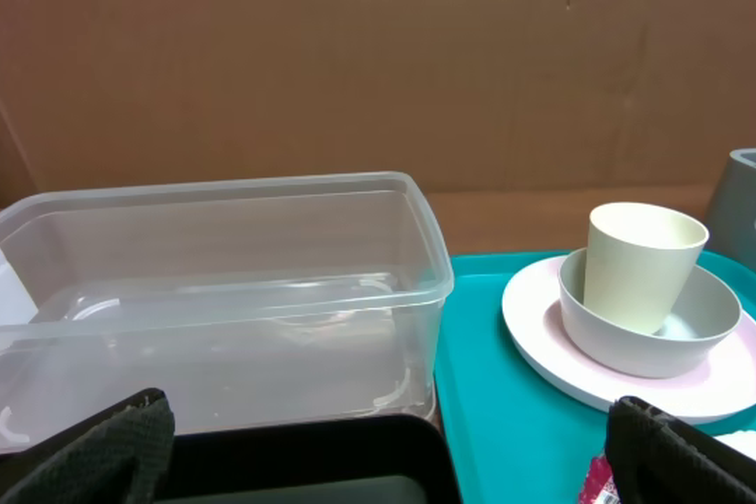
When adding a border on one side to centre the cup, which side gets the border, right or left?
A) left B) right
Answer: B) right
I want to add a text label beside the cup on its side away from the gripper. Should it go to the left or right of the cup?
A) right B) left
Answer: A) right
